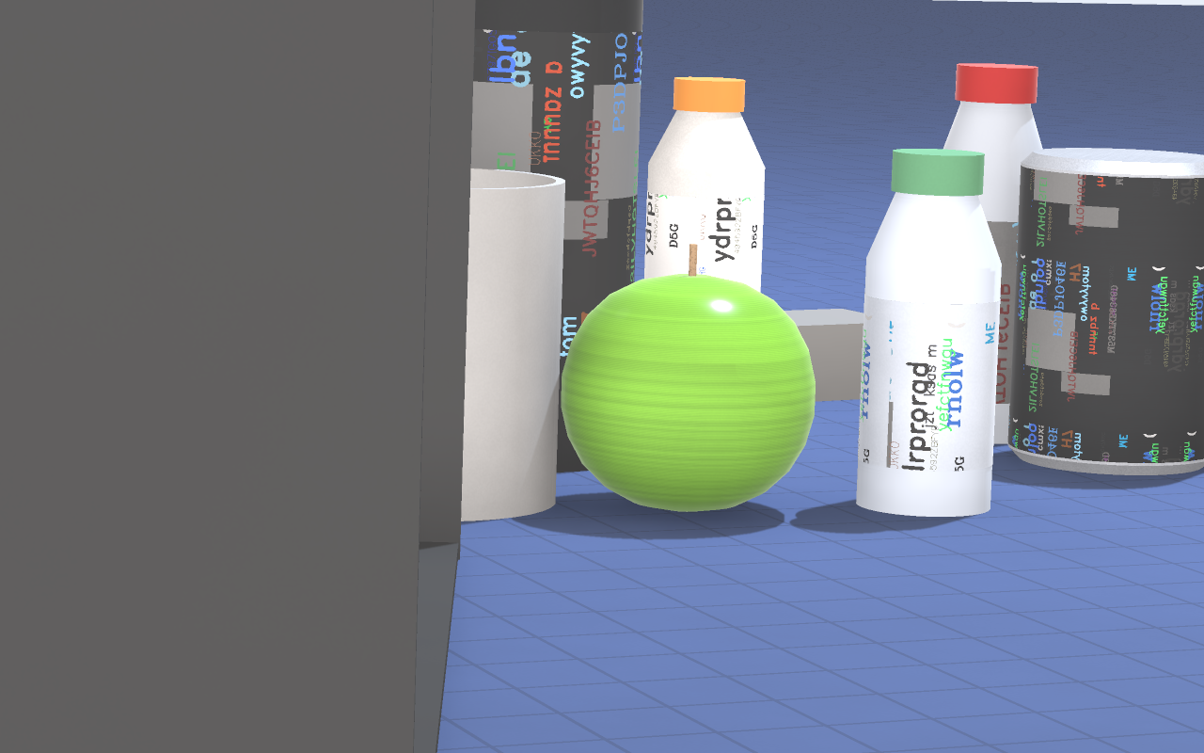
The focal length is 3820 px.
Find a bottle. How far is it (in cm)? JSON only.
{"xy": [930, 343], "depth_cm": 123.3}
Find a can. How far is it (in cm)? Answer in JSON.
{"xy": [1109, 312], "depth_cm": 133.0}
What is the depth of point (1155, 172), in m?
1.324
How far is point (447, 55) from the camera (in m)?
1.116
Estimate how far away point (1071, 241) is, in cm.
133.3
